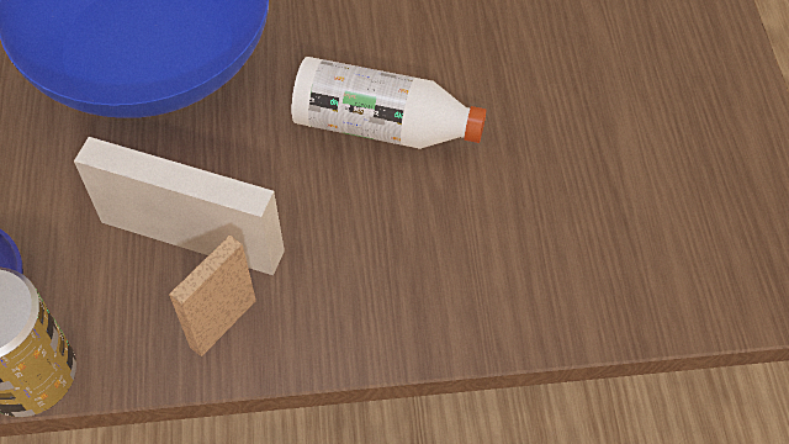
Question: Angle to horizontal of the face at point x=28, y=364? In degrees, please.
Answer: 90

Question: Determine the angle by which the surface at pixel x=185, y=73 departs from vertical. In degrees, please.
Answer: 90

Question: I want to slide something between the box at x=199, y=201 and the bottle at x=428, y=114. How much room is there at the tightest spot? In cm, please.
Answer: 11.3

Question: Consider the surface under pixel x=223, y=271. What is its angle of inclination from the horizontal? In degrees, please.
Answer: 89

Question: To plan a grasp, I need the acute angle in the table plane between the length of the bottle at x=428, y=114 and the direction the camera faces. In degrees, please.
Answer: 76

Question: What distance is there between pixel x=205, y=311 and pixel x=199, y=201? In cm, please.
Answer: 8.4

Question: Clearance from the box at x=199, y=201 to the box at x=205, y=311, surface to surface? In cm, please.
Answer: 2.2

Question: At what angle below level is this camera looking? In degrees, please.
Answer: 59

